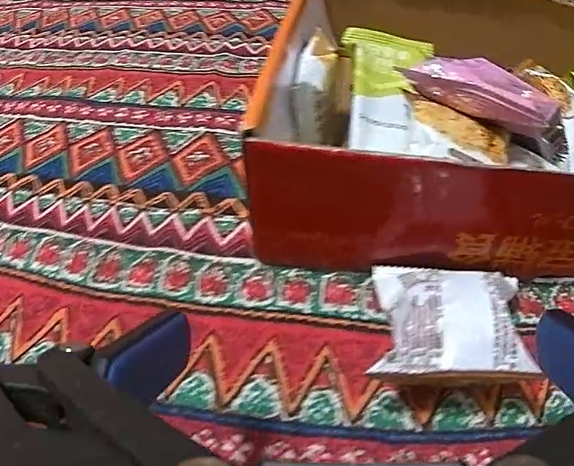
Could you estimate how far the spot at [402, 289] is from the camera?
In this image, the depth of the spot at [402, 289] is roughly 21.3 centimeters.
Could you estimate how far the spot at [80, 298] is from the camera?
In this image, the depth of the spot at [80, 298] is roughly 23.6 centimeters.
Could you estimate how far the spot at [557, 411] is from the camera?
In this image, the depth of the spot at [557, 411] is roughly 18.9 centimeters.
Could you estimate how far the spot at [280, 130] is from the camera?
In this image, the depth of the spot at [280, 130] is roughly 23.7 centimeters.
Could you estimate how far the spot at [283, 167] is from the camera?
In this image, the depth of the spot at [283, 167] is roughly 20.7 centimeters.
Could you estimate how far the spot at [519, 53] is from the camera?
In this image, the depth of the spot at [519, 53] is roughly 37.9 centimeters.
What is the distance between the spot at [557, 411] and the spot at [280, 130], measured point to point?
The real-world distance between the spot at [557, 411] and the spot at [280, 130] is approximately 16.7 centimeters.
